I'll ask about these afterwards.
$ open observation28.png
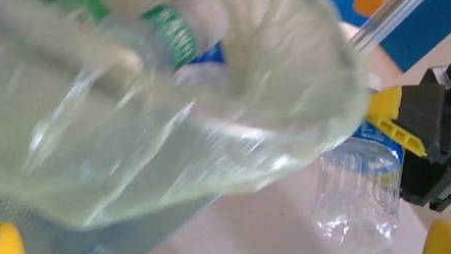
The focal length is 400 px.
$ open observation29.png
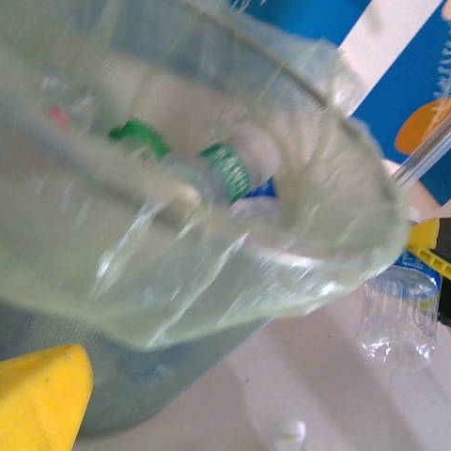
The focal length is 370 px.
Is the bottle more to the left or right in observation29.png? right
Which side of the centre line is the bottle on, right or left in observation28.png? right
